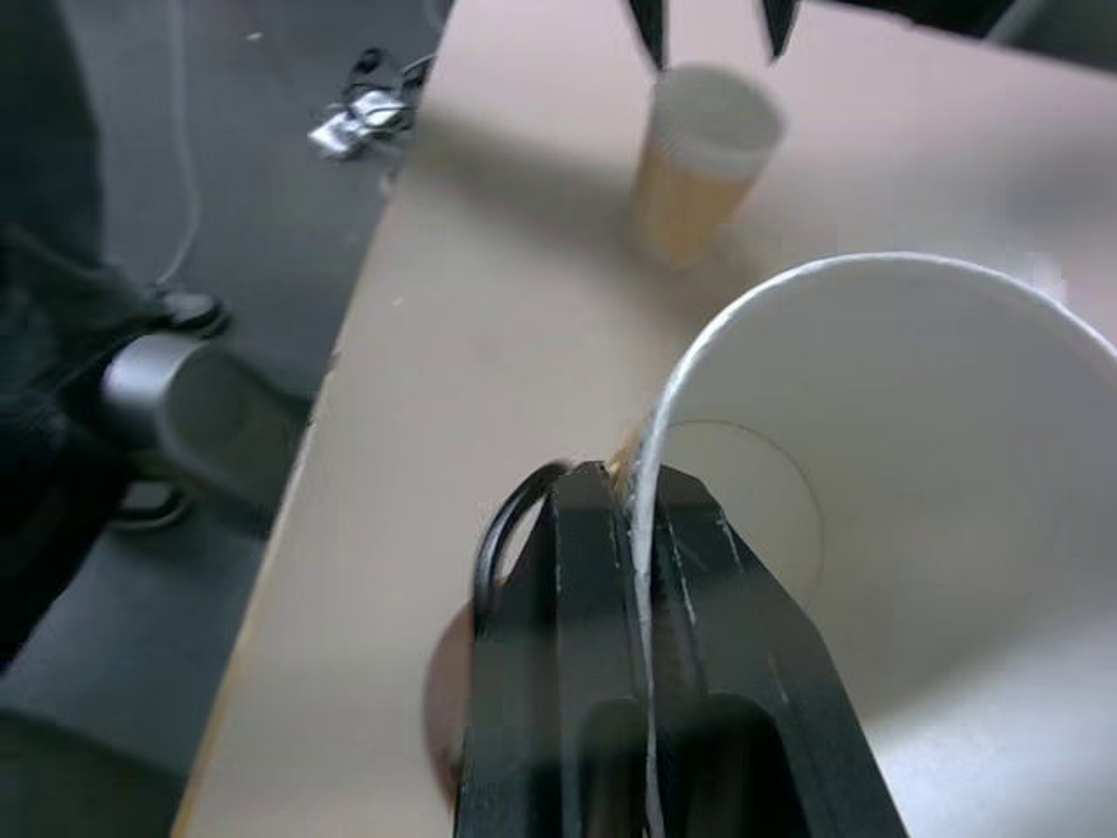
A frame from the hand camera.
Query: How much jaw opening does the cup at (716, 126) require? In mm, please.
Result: 60 mm
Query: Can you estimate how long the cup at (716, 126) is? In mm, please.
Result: 97 mm
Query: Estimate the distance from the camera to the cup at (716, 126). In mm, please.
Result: 332 mm
